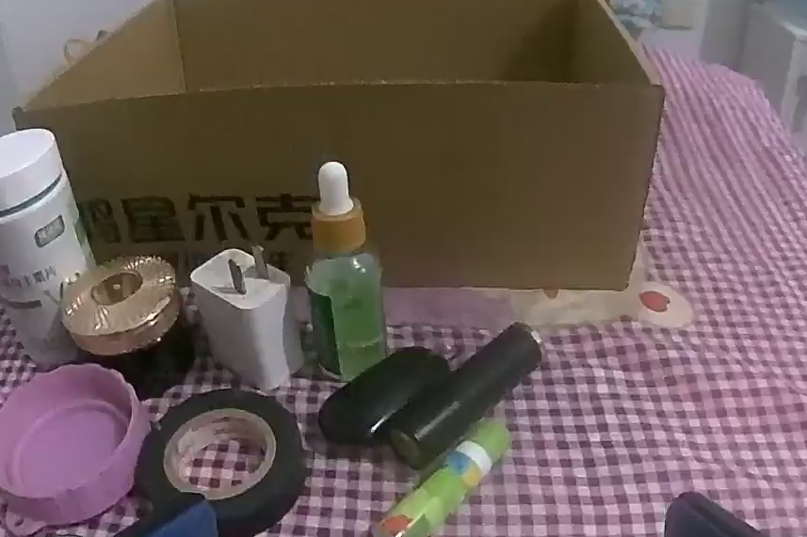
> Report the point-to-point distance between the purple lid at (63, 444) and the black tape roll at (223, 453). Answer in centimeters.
Around 7.4 centimetres, point to point.
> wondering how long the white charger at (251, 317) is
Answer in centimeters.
6.3 centimetres or so.
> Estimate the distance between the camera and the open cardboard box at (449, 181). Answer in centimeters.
The depth is 30.6 centimetres.
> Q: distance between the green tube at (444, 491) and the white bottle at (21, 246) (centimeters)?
It's about 20.5 centimetres.
